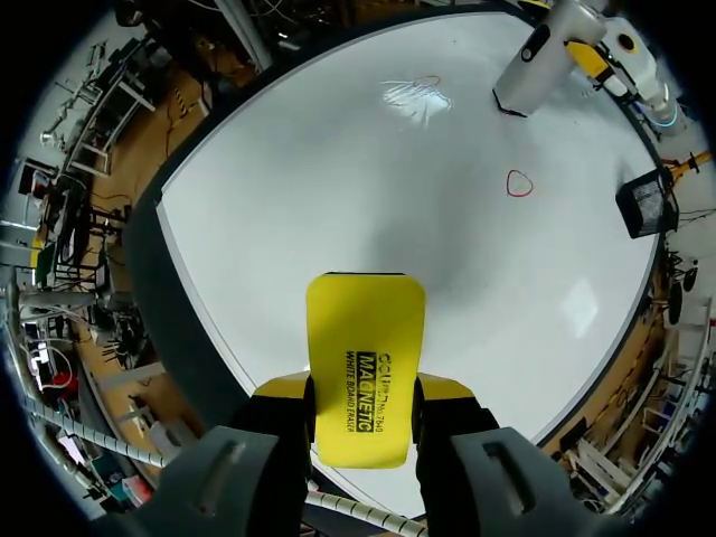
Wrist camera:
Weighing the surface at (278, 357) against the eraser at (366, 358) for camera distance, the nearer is the eraser at (366, 358).
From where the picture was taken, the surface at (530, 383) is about 182 mm away.
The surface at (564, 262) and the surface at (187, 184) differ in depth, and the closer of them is the surface at (564, 262).
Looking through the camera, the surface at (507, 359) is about 187 mm away.
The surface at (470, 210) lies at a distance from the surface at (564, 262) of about 125 mm.
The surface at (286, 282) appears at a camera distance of 211 mm.
